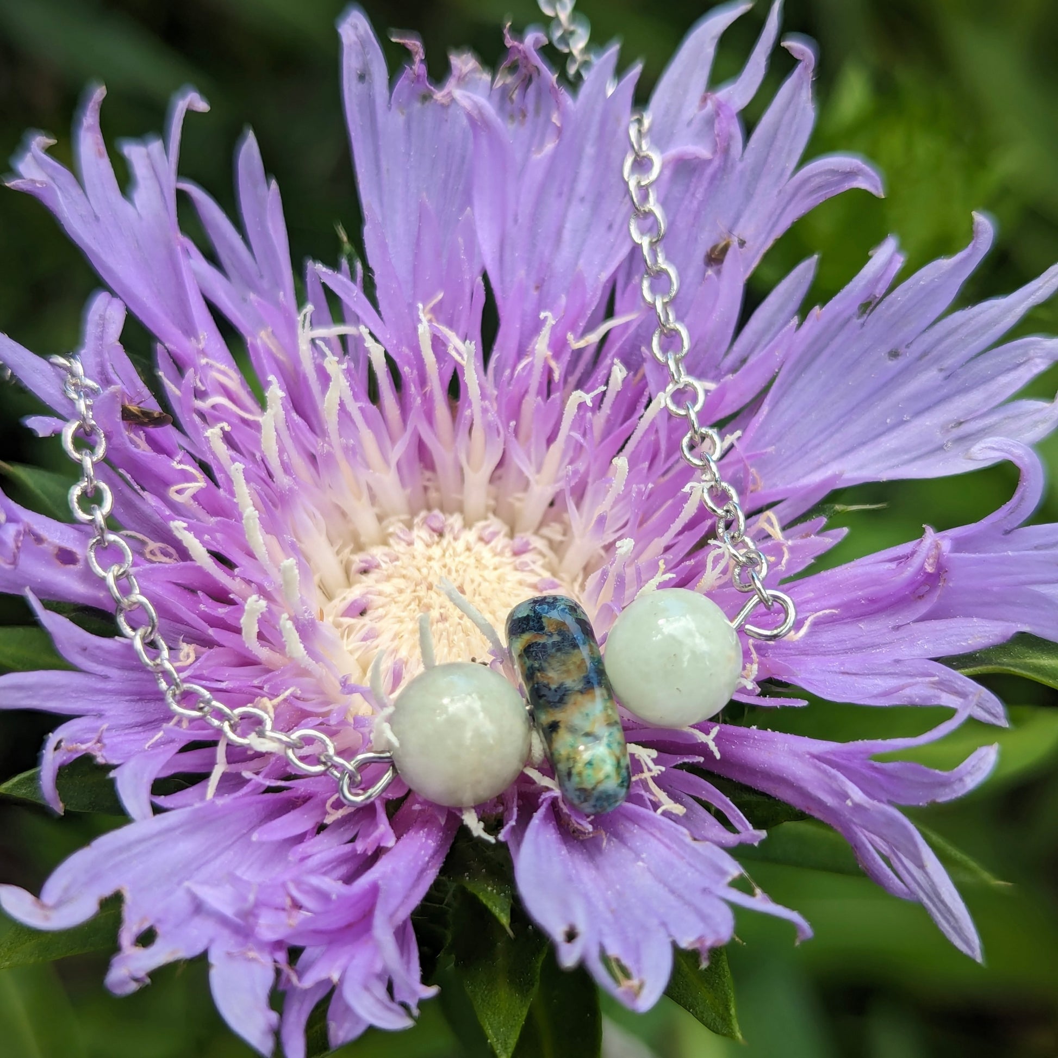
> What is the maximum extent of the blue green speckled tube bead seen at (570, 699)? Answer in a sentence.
Lengthwise, the blue green speckled tube bead seen at (570, 699) comes in at around 1.2 cm.
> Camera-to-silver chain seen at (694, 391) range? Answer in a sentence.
The depth of the silver chain seen at (694, 391) is 11.3 cm.
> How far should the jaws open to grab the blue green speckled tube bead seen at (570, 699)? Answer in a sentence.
For the blue green speckled tube bead seen at (570, 699), the width is 0.4 cm.
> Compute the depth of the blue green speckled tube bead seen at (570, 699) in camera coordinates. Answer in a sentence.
The blue green speckled tube bead seen at (570, 699) lies at roughly 9.5 cm from the camera.
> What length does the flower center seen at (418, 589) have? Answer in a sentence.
At its longest, the flower center seen at (418, 589) measures roughly 1.6 cm.
